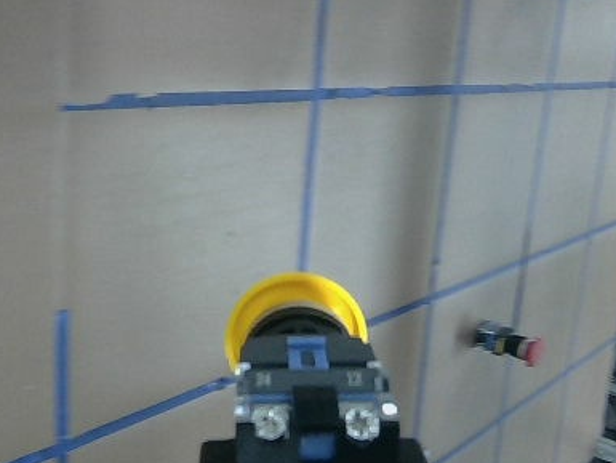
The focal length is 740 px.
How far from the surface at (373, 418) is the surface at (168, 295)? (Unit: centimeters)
Between the surface at (168, 295) and the surface at (373, 418), the distance is 43.8 cm.
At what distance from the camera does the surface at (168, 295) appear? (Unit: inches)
The estimated depth of the surface at (168, 295) from the camera is 22.2 in.
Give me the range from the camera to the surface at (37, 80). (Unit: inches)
The surface at (37, 80) lies at roughly 17.5 in from the camera.
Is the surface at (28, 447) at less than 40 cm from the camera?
no
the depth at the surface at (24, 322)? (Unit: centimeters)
The camera is separated from the surface at (24, 322) by 47.1 cm.
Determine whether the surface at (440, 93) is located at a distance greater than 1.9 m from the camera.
no
